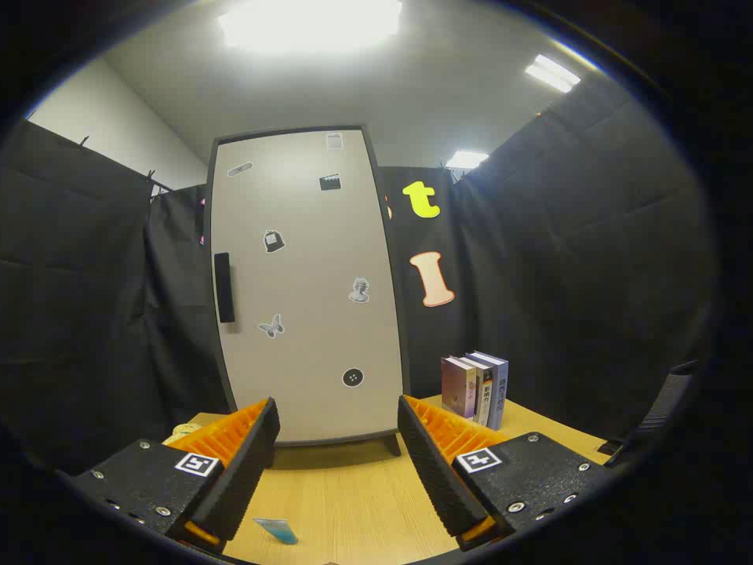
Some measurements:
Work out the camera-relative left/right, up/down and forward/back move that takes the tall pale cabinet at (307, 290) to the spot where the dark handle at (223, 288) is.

15.4 centimetres to the left, 0.5 centimetres up, 2.1 centimetres back

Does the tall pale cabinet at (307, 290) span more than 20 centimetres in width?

Yes

